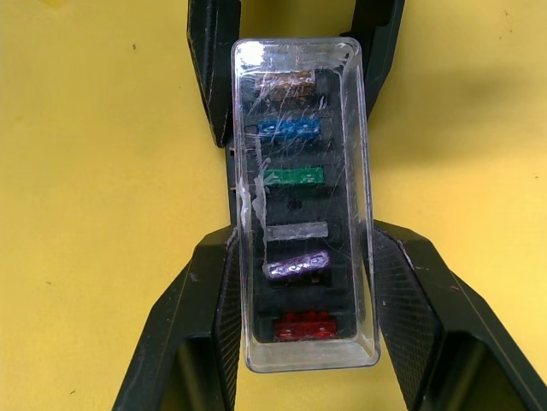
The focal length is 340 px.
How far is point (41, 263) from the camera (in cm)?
12.2
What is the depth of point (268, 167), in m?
0.10
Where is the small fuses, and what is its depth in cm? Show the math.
Pixel: (295, 179)
Edges: (265, 177), (323, 175)
Apparent size = sqrt((323 - 265)^2 + (177 - 175)^2) = 58 px
Physical size: about 1.7 cm
Distance from the camera = focal length * physical size / apparent size = 340 * 1.7 / 58 = 10.0 cm
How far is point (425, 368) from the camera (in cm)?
6.3
